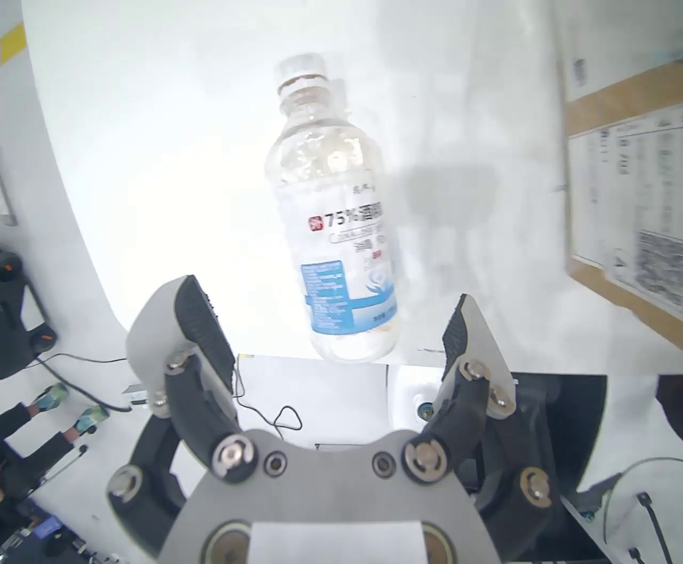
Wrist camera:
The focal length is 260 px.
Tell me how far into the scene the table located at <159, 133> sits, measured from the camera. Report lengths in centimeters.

20.3

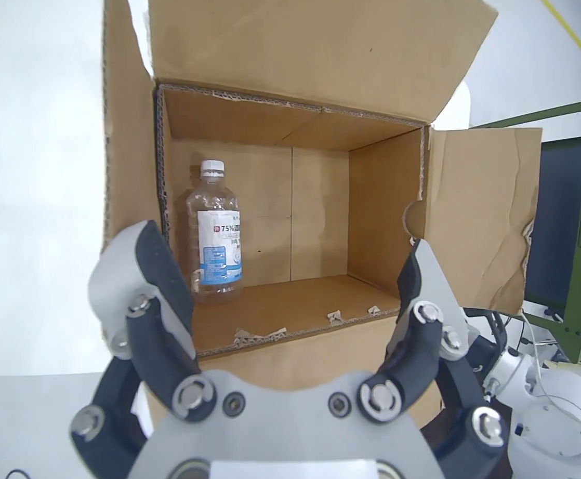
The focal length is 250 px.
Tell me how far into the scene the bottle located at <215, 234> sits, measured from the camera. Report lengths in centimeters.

29.7

